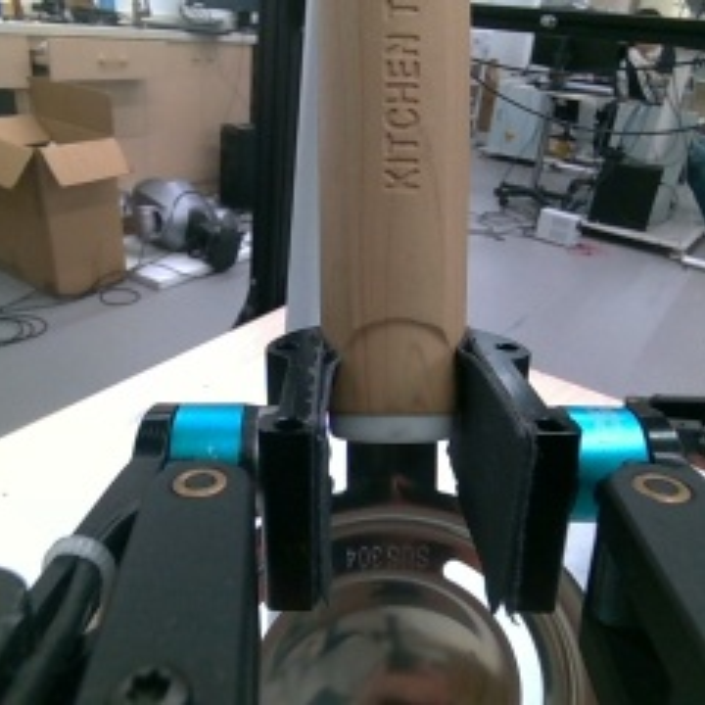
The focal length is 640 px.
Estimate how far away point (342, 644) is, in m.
0.092
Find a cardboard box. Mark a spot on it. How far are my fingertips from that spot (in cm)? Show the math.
Where the fingertips would meet: pixel (383, 394), depth ~ 11.4 cm
Cardboard box: pixel (42, 157), depth ~ 199.9 cm
Forward = object depth - fingertip depth = 199.9 - 11.4 = 188.5 cm
Right of the fingertips ~ -91.3 cm
Down from the fingertips ~ -62.4 cm
Distance = sqrt(forward**2 + right**2 + down**2) = sqrt(188.5**2 + (-91.3)**2 + (-62.4)**2) = 218.5 cm
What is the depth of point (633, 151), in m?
3.670
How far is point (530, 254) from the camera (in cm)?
325.7
